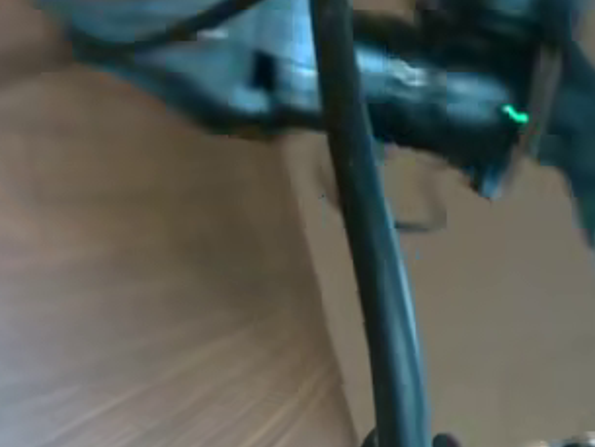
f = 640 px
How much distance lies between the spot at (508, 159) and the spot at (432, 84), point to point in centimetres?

5.2cm

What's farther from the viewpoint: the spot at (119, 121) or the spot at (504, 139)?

The spot at (119, 121)

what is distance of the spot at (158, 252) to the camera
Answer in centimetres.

63.8cm

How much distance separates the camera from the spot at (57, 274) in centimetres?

52.1cm

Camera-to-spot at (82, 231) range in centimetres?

55.7cm

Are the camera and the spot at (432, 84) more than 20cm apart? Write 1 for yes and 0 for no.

1

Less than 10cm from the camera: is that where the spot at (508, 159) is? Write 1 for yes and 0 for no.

0

